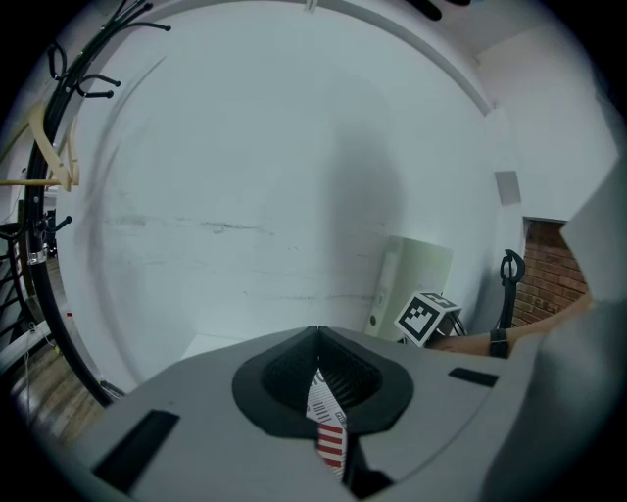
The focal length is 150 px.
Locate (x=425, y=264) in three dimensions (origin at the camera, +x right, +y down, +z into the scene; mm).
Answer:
(288, 33, 335)

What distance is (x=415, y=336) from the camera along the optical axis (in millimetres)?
185

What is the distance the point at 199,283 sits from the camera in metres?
0.30

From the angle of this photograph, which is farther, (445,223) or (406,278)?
(445,223)

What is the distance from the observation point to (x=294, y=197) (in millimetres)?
303

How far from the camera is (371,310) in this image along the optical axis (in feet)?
1.29

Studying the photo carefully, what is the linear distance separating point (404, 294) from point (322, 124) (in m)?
0.47

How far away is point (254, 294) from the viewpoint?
327 mm

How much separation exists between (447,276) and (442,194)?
0.27m

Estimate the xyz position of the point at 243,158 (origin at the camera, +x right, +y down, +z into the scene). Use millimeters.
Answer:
(-153, -199, 267)

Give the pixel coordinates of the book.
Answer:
[330,437]

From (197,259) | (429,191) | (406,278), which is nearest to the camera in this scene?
(197,259)

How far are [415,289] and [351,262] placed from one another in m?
0.20

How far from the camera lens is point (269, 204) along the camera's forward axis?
0.974ft

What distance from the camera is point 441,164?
0.37 meters

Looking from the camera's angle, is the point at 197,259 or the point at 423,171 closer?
the point at 197,259

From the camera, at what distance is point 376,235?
1.168 feet

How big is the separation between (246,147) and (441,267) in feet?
1.94
